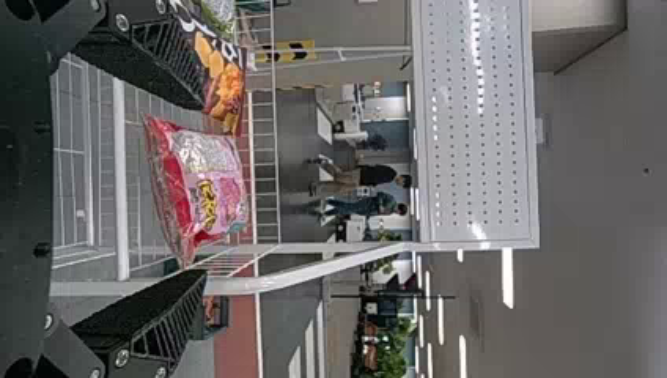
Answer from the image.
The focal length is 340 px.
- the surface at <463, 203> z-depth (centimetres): 54.3
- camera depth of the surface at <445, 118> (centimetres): 55.5
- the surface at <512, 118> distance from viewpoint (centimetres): 54.7
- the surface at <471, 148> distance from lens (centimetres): 54.8
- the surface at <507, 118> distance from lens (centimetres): 54.8
